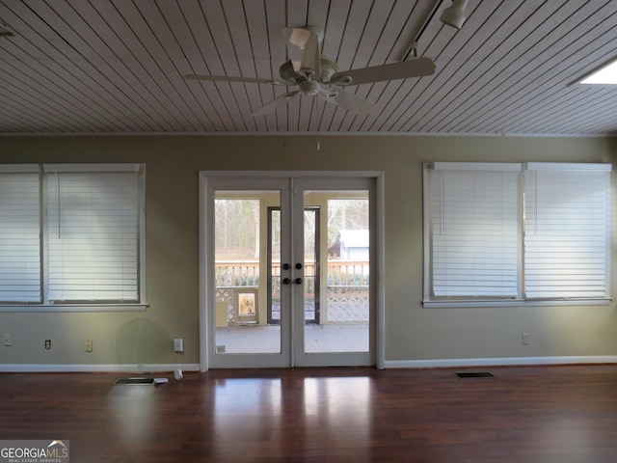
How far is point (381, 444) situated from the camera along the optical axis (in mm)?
2225

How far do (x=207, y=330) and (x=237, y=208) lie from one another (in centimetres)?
133

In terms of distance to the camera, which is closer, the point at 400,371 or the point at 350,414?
the point at 350,414

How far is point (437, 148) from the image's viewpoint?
3.52 metres

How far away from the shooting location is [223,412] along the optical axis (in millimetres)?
2629

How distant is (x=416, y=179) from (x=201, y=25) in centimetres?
255

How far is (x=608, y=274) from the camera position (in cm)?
357

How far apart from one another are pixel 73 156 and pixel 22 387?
2.28m

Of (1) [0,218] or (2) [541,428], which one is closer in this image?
(2) [541,428]

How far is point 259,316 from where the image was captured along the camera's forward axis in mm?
3549

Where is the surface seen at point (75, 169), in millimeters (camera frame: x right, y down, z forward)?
(-2401, -641, 3352)

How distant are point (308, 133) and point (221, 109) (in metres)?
0.98

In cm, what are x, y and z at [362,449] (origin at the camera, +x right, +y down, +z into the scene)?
(36, 145, 216)

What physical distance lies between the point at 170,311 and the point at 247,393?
119 centimetres

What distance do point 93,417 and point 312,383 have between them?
1.83 metres

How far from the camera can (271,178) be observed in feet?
11.5

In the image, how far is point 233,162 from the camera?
3445 millimetres

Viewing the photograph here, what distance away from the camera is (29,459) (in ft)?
6.97

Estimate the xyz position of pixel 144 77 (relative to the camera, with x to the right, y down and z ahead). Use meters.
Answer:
(-1.14, -1.07, 2.26)

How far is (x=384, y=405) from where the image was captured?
2727mm

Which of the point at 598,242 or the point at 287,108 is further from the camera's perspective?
the point at 598,242

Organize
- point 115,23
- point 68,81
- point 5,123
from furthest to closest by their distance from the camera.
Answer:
point 5,123 > point 68,81 > point 115,23

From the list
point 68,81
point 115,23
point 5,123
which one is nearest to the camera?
point 115,23
